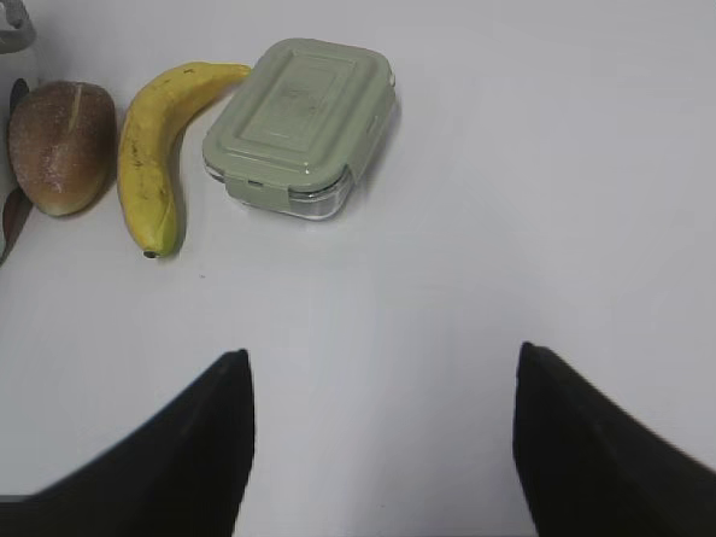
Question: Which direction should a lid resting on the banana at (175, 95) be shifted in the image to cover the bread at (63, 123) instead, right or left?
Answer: left

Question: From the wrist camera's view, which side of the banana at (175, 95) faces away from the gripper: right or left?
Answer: left

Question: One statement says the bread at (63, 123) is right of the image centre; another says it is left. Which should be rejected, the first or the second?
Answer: the first

